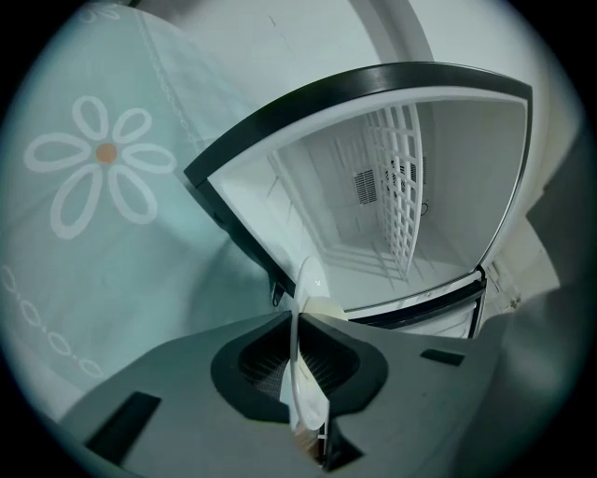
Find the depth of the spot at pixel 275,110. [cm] 8.1 cm
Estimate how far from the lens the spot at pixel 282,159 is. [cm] 28.7 cm
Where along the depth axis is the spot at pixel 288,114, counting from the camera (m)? 0.082 m
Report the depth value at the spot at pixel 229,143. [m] 0.098 m
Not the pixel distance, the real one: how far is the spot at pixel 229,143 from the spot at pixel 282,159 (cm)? 21.3 cm
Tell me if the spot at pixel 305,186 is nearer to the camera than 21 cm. no
